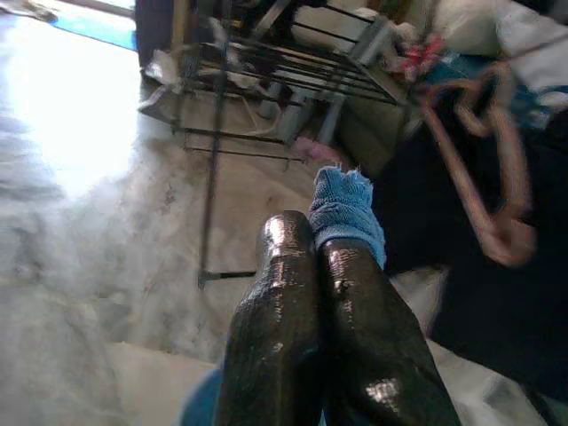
Prompt: So how far away from us is the spot at 372,216 in this picture?
[A] 82 cm
[B] 19 cm
[C] 40 cm
[D] 9 cm
Response: D

Prompt: Distance of the spot at 90,173 from the lens?
[A] 116 cm
[B] 165 cm
[C] 236 cm
Response: A

Prompt: For this photo, is the spot at 297,262 or the spot at 58,193 closer to the camera?
[A] the spot at 297,262
[B] the spot at 58,193
Response: A

